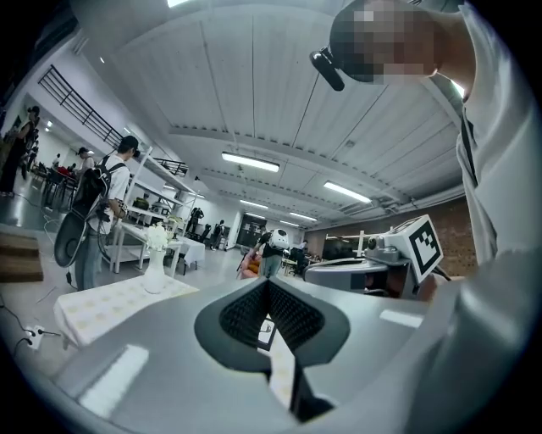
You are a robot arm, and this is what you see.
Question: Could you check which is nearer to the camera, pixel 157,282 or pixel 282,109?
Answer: That would be pixel 157,282.

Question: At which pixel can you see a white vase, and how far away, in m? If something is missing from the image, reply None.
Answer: 155,265, 0.4 metres

